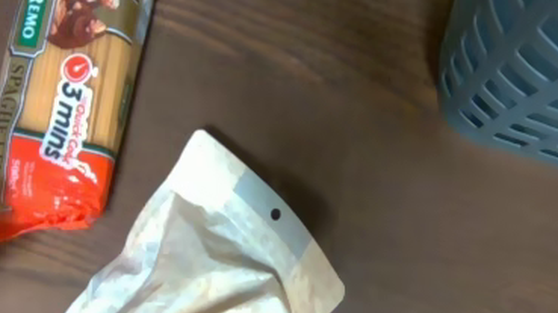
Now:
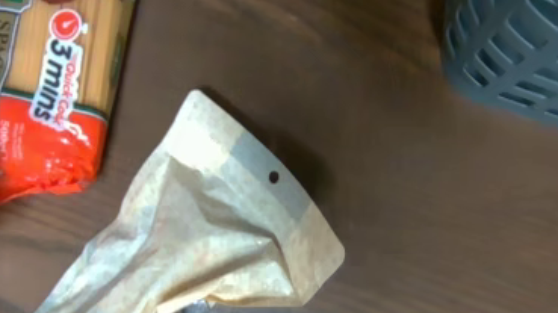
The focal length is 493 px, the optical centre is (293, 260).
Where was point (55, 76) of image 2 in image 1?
[65, 117]
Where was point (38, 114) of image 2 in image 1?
[48, 153]
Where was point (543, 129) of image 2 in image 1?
[538, 166]
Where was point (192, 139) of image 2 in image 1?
[196, 177]
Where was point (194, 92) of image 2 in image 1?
[198, 132]
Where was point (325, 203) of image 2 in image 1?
[326, 240]
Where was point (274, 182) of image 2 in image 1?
[276, 219]
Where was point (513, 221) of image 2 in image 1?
[510, 256]
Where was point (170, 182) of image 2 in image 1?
[174, 218]
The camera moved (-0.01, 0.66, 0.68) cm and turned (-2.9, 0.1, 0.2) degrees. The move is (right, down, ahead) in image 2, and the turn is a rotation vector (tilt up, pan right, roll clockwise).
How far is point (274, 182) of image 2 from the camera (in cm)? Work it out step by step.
Same point in image 1: (276, 219)
Lens distortion: small
With the camera's turn undone = (276, 219) rotated by (2.9, -0.1, -0.2) degrees = (275, 194)
Parallax in y = 194 - 182 = 12 px
Pixels from centre = 194 - 260 = -66 px
Depth = (focal length × move down - pixels from centre × move ahead) / parallax = (493 × 0.66 - (-66) × 0.68) / 12 = (325.38 - (-44.88)) / 12 = 370.26 / 12 = 30.9 cm
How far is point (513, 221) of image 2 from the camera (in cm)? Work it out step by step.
Same point in image 1: (510, 256)
Lens distortion: small
With the camera's turn undone = (510, 256) rotated by (2.9, -0.1, -0.2) degrees = (509, 230)
Parallax in y = 230 - 221 = 9 px, too small to triangulate
Depth ≈ 34.7 cm
